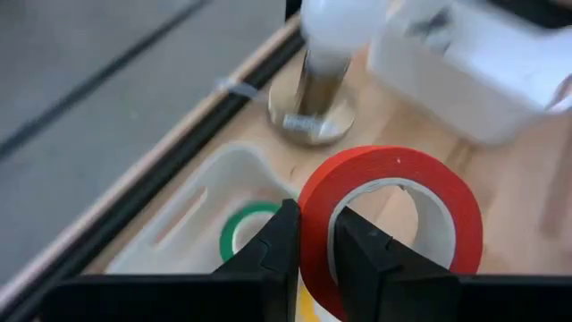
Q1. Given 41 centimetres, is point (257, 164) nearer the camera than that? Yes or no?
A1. yes

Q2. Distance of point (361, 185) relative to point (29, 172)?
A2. approximately 136.9 centimetres

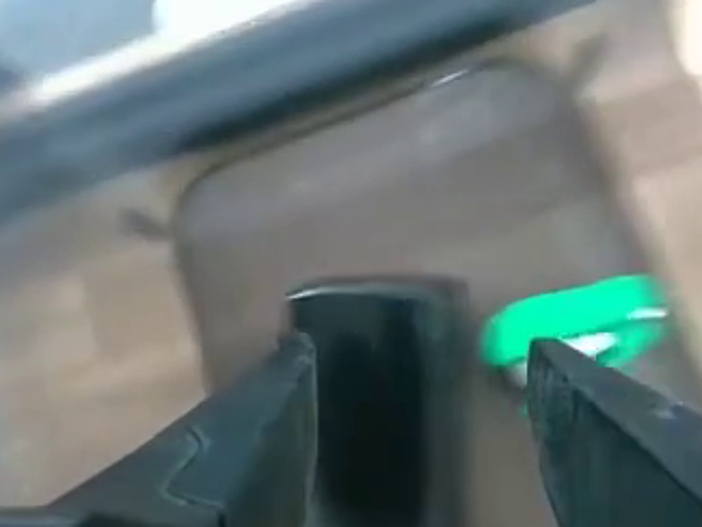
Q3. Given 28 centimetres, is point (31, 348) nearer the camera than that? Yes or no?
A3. yes

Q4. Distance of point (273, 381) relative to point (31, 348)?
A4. approximately 14.2 centimetres

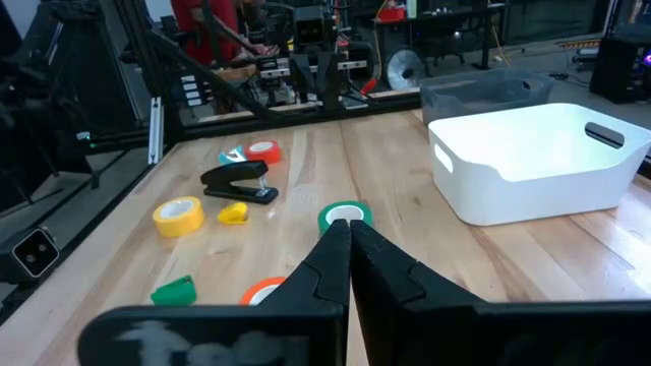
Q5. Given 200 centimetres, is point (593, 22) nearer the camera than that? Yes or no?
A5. no

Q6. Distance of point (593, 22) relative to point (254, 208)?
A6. approximately 506.5 centimetres

